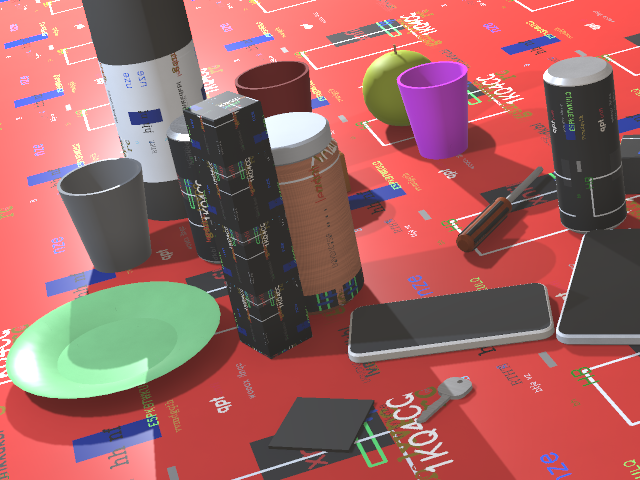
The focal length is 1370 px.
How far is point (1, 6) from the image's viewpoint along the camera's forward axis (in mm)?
2107

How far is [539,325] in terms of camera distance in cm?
97.2

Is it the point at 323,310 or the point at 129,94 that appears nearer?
the point at 323,310

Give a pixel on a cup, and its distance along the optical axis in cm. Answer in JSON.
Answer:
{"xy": [109, 212], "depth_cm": 116.3}

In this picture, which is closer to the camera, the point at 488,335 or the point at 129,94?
the point at 488,335

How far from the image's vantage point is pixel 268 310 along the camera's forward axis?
1.002 m

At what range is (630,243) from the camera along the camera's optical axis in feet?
3.457

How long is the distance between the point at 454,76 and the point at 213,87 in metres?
0.387

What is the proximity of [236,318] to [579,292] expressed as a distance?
0.840ft

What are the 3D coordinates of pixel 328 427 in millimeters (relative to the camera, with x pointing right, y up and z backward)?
(6, -126, -919)

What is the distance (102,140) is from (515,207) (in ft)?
1.740

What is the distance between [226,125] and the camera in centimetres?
93.8

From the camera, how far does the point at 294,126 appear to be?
1031mm

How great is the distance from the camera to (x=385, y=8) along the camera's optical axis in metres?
1.730

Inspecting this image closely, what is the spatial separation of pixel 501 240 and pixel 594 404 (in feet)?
0.826

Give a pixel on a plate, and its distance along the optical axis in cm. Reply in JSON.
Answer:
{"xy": [113, 340], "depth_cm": 108.0}

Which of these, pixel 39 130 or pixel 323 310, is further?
pixel 39 130

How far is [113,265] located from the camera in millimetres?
1193

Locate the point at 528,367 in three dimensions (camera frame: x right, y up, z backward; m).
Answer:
(0.143, -0.088, -0.942)
